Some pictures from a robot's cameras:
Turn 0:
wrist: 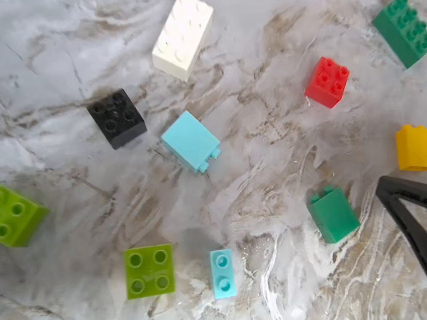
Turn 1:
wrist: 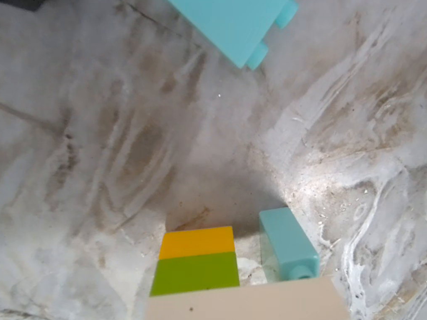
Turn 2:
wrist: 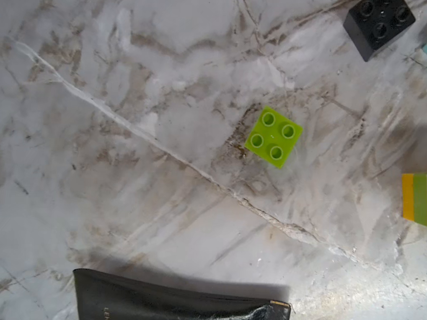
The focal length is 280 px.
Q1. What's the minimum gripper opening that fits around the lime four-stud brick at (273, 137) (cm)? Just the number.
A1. 3.2

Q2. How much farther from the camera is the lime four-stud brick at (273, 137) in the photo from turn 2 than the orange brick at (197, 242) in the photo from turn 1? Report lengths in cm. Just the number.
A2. 8.1

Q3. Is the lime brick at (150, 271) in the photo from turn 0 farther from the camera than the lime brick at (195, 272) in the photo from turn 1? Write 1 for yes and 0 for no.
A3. 1

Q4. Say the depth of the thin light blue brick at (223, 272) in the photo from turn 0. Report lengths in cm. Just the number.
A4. 20.4

